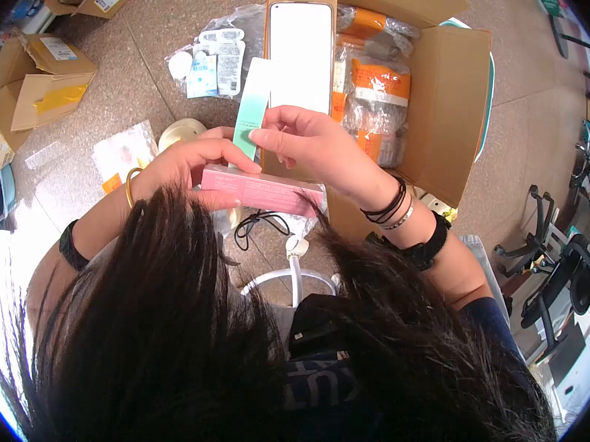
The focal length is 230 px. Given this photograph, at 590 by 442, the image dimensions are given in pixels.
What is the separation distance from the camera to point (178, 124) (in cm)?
34.5

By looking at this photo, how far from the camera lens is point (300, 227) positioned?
552 mm

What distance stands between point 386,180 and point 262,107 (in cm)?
12.7

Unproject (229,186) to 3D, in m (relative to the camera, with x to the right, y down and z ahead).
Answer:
(-0.055, -0.029, 0.185)

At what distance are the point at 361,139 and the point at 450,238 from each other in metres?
0.220

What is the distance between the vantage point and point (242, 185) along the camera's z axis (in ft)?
0.609

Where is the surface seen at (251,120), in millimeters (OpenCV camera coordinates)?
(-37, -87, 180)

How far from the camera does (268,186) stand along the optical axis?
0.190 meters

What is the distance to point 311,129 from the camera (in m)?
0.187

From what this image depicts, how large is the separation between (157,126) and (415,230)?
48.2 cm

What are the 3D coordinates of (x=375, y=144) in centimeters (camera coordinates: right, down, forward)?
(13.8, -13.1, 35.9)

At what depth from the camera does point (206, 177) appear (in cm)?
17.8

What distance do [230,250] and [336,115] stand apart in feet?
1.403

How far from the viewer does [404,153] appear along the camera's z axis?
352mm

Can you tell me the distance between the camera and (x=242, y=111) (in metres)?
0.176

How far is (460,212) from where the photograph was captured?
0.670 meters

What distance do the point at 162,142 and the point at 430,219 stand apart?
43.2 centimetres
